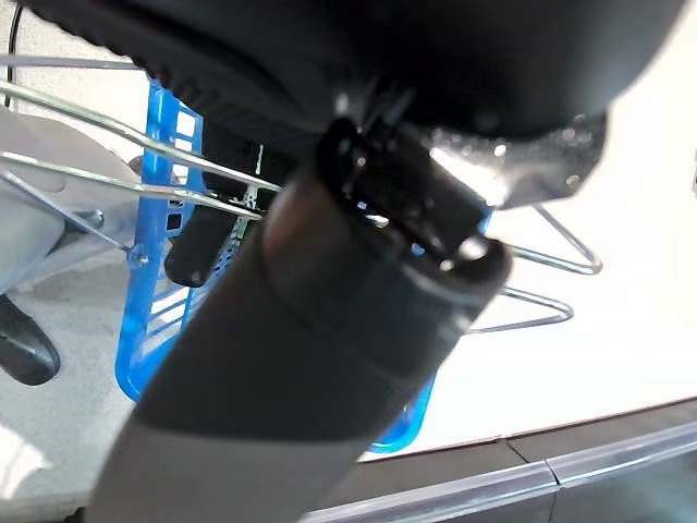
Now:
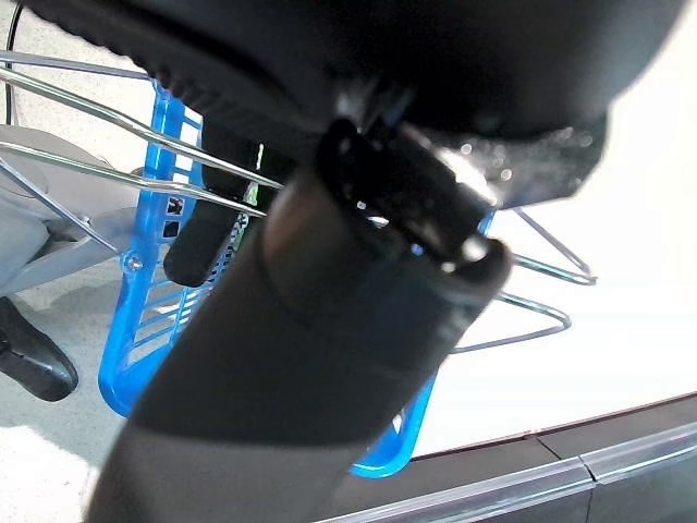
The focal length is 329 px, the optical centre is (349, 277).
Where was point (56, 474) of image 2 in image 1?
[30, 460]
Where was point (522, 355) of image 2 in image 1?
[498, 363]
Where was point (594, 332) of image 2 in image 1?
[565, 344]
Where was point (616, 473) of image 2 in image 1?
[579, 478]
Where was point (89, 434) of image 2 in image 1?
[68, 420]
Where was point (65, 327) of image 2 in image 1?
[52, 311]
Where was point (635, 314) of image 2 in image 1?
[603, 329]
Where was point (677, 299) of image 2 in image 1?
[642, 317]
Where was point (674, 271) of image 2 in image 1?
[641, 292]
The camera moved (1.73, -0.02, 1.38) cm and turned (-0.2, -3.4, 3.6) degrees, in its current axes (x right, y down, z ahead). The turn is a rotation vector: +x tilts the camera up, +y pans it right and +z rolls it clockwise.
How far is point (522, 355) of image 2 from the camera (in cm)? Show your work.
Same point in image 1: (498, 363)
Lens distortion: small
With the camera's turn undone = (498, 363) rotated by (0.2, 3.4, -3.6) degrees = (527, 354)
Disparity in x = 527 - 522 = 5 px, too small to triangulate
Depth by eye ≈ 55.8 cm
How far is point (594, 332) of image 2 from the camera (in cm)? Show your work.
Same point in image 1: (565, 344)
Lens distortion: small
With the camera's turn undone = (565, 344) rotated by (0.2, 3.4, -3.6) degrees = (598, 331)
Disparity in x = 598 - 594 = 4 px, too small to triangulate
Depth by eye ≈ 58.2 cm
